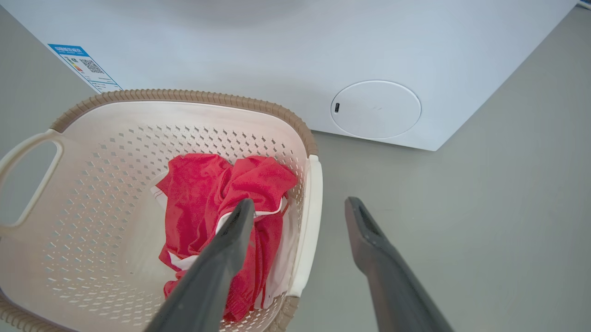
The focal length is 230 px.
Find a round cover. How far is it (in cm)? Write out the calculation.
Location: (375, 110)
Opposite edges: (331, 109), (421, 109)
Span in the image = 421 − 331 = 90 px
True span ≈ 9.7 cm
Distance from the camera = focal length × true span ÷ span in the image = 230 × 9.7 ÷ 90 = 24.8 cm
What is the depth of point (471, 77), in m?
0.187
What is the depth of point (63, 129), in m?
0.201
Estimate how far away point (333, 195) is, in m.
0.346
